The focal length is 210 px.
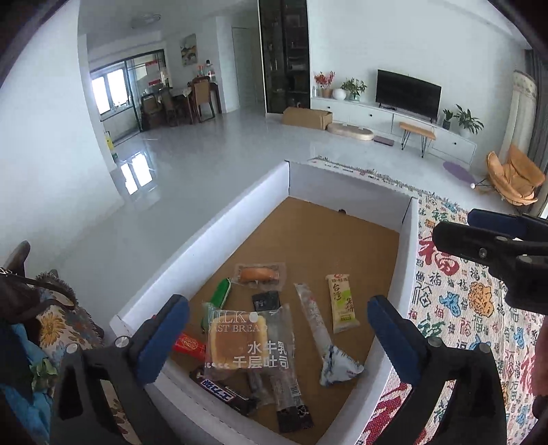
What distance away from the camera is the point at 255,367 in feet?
0.64

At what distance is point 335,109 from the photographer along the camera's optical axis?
241.0 cm

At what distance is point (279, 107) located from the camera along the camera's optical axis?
2869 mm

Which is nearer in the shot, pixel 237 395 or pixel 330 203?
pixel 237 395

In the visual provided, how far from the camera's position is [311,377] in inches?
9.22

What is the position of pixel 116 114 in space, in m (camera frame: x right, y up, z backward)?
(-3.424, 2.587, -2.934)

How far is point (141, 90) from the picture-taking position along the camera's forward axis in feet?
10.34

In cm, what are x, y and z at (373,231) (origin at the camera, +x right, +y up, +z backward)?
(20.9, 0.8, -42.4)

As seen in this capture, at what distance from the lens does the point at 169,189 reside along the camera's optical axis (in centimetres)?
167.3

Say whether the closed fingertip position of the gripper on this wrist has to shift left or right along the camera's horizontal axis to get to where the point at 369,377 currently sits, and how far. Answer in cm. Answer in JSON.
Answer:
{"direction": "right", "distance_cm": 10.1}

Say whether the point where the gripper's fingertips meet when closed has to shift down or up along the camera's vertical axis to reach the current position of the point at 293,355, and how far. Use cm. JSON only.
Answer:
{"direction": "down", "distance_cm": 11.5}

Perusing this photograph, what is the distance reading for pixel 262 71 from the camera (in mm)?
2552

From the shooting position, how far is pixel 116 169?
220.7 cm

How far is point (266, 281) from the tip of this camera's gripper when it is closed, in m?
0.22

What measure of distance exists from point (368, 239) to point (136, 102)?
5.27 m

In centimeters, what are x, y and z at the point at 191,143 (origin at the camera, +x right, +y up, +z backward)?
(-116.0, 124.9, -249.0)

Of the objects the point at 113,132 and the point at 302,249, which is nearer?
the point at 302,249

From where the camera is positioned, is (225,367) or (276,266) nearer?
(225,367)

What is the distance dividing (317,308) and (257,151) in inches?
79.90

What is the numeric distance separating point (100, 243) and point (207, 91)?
3.26 meters

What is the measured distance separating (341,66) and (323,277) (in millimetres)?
3004

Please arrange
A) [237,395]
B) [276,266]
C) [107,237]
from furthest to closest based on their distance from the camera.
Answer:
[107,237]
[276,266]
[237,395]

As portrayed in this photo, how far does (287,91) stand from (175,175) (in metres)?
2.09

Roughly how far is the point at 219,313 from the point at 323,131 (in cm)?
268.8

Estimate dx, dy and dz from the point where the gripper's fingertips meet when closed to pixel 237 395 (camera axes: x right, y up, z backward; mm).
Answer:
(-49, -165, -75)

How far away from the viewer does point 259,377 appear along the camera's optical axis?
0.748 ft

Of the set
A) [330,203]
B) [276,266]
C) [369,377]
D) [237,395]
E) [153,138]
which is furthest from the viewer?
[153,138]
